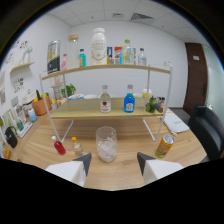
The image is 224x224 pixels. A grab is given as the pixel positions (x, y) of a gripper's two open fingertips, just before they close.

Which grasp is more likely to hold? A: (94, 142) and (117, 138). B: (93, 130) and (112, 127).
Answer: A

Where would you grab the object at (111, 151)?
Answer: [[93, 140], [119, 138]]

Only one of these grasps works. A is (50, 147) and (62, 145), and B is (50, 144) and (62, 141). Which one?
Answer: B

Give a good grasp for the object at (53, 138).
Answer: [[52, 142], [61, 142]]

